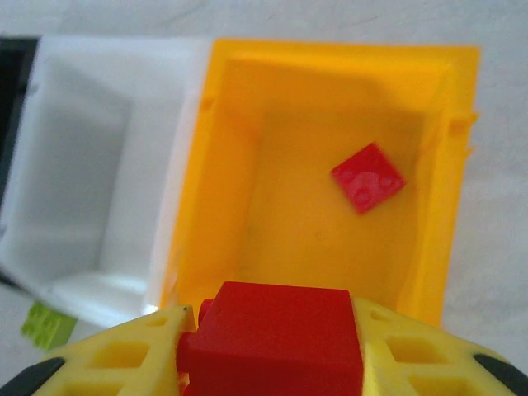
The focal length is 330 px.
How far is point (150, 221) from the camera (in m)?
0.252
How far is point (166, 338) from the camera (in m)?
0.069
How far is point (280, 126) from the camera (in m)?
0.224
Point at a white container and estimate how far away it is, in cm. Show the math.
Position in the image: (92, 195)
Opposite edges: (68, 313), (124, 39)
Size in pixels = sqrt((124 - 68)^2 + (313 - 39)^2) = 280 px
Actual size ≈ 18.2 cm
Depth = focal length * actual size / size in pixels = 330 * 18.2 / 280 = 21.4 cm
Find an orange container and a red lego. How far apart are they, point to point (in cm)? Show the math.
Orange container: at (289, 109), depth ≈ 21.6 cm
Red lego: at (367, 177), depth ≈ 19.2 cm
Difference in the image plane ≈ 6.5 cm
Depth difference = 21.6 - 19.2 = 2.4 cm
Total distance = sqrt(difference in the image plane^2 + depth difference^2) = sqrt(6.5^2 + 2.4^2) = 6.9 cm
